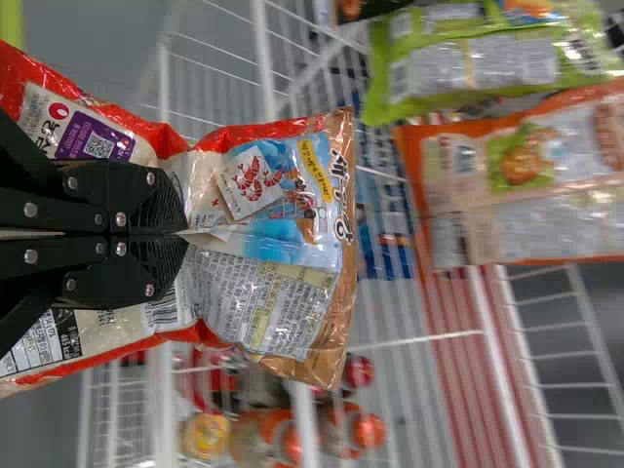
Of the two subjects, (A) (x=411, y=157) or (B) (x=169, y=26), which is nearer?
(A) (x=411, y=157)

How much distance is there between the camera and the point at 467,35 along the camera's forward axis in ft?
1.22

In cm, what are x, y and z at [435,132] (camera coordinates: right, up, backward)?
(11.7, 9.8, -37.7)

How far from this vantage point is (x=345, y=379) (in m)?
0.46

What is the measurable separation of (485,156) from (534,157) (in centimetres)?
4.0

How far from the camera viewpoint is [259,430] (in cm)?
41.2

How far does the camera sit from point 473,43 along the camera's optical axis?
367 mm

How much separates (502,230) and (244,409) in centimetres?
35.4

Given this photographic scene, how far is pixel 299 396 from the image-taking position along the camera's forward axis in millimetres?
246

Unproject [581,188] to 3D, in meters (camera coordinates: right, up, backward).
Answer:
(0.212, 0.035, -0.305)

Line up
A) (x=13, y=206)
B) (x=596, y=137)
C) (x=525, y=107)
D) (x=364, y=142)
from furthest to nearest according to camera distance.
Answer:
(x=364, y=142) → (x=525, y=107) → (x=596, y=137) → (x=13, y=206)

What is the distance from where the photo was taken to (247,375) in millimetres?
464

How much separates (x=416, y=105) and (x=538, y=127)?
4.55 inches

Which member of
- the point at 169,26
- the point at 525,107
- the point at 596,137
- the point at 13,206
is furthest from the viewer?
the point at 169,26

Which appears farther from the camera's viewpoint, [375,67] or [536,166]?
[375,67]

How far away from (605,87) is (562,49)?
0.06 metres

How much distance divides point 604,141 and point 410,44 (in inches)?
7.88

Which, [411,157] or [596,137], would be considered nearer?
[596,137]

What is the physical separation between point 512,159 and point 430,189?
7.4 centimetres

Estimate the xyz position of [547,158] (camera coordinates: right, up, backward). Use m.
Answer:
(0.192, 0.061, -0.318)

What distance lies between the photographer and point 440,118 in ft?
1.34

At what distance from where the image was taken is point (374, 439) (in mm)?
436

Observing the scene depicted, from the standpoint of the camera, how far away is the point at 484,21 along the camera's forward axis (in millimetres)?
379
